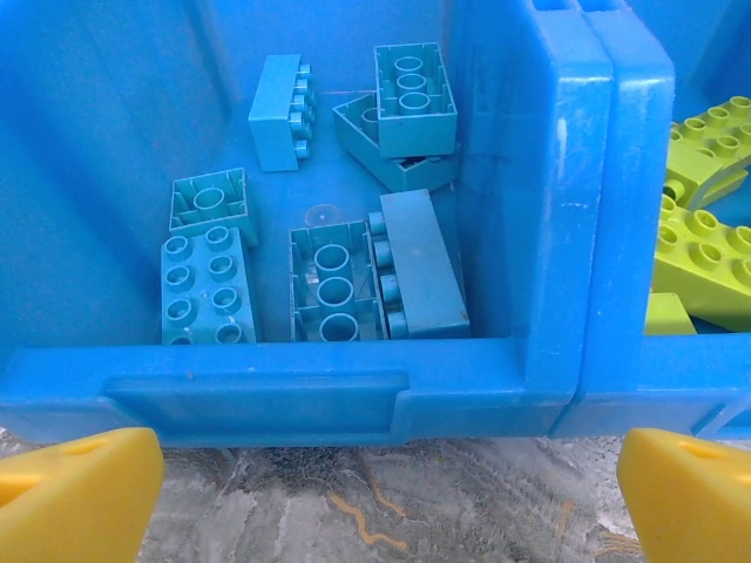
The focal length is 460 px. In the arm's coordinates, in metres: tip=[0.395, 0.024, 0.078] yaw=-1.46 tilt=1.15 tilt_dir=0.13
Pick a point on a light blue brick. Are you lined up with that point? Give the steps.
Light blue brick: pixel (279, 116)
Spot straight below the gripper: (394, 527)
Offset right in the image: about -0.051 m
Offset up in the image: about 0.166 m
Image right, in the arm's axes = (cos(yaw), sin(yaw)) = (cos(-1.46), sin(-1.46)) = (0.111, -0.994)
Image up, in the arm's axes = (-sin(yaw), cos(yaw)) = (0.994, 0.111)
Move = offset right * image right + offset up * image up = -0.051 * (0.111, -0.994) + 0.166 * (0.994, 0.111) = (0.159, 0.069) m
Goal = tip + move = (0.395, 0.024) + (0.159, 0.069) = (0.554, 0.093) m
Distance to move = sqrt(0.159^2 + 0.069^2) = 0.173 m
Lined up (within 0.02 m)? 0.173 >= 0.02, so no
